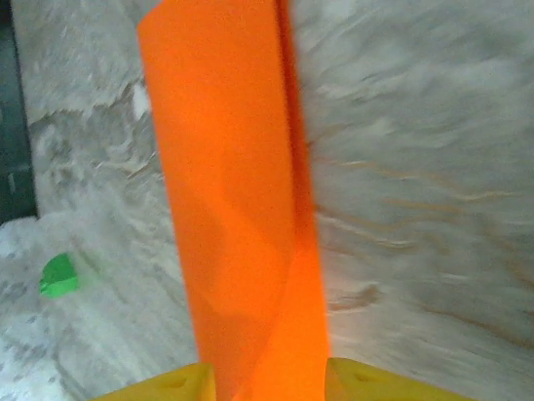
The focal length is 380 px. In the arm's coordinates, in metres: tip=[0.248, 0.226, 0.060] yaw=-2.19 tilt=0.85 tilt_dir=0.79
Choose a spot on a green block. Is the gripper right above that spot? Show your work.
Green block: at (60, 280)
Going straight down, the gripper lands at: (375, 312)
Error right in the picture ~ -0.345 m
Error up in the picture ~ -0.097 m (as if seen from straight overhead; perspective puts the point's pixel above the landing spot)
Picture right, in the arm's axes = (cos(yaw), sin(yaw)) = (cos(-2.19), sin(-2.19)) = (-0.580, -0.814)
Picture up, in the arm's axes = (-sin(yaw), cos(yaw)) = (0.814, -0.580)
Move = error right * picture right + error up * picture up = -0.345 * (-0.580, -0.814) + (-0.097) * (0.814, -0.580) = (0.121, 0.337) m
Goal = tip + move = (0.248, 0.226) + (0.121, 0.337) = (0.369, 0.563) m
Length of the move = sqrt(0.121**2 + 0.337**2) = 0.358 m
Lined up (within 0.02 m)? 0.358 >= 0.02, so no
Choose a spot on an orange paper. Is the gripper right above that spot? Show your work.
Orange paper: at (218, 56)
Going straight down, the gripper lands at: (375, 312)
Error right in the picture ~ -0.069 m
Error up in the picture ~ 0.082 m
Picture right, in the arm's axes = (cos(yaw), sin(yaw)) = (cos(-2.19), sin(-2.19)) = (-0.580, -0.814)
Picture up, in the arm's axes = (-sin(yaw), cos(yaw)) = (0.814, -0.580)
Move = error right * picture right + error up * picture up = -0.069 * (-0.580, -0.814) + 0.082 * (0.814, -0.580) = (0.107, 0.009) m
Goal = tip + move = (0.248, 0.226) + (0.107, 0.009) = (0.355, 0.235) m
Length of the move = sqrt(0.107**2 + 0.009**2) = 0.107 m
Lined up (within 0.02 m)? 0.107 >= 0.02, so no
